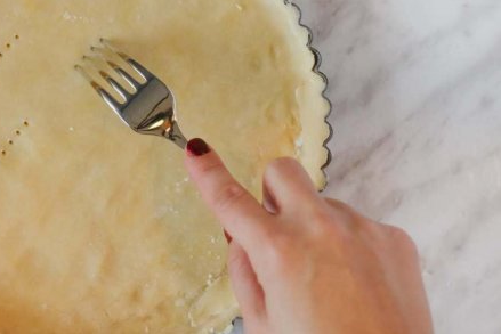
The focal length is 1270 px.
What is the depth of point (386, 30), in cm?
73.8
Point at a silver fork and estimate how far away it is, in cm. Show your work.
Pixel: (132, 92)
Opposite edges: (91, 51), (186, 144)
Apparent span = √((186 - 91)² + (144 - 51)²) = 133 px
Real span ≈ 7.0 cm
Depth = focal length × real span / apparent span = 1270 × 7.0 / 133 = 66.8 cm
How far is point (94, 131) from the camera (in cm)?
68.8
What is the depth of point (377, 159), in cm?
73.5
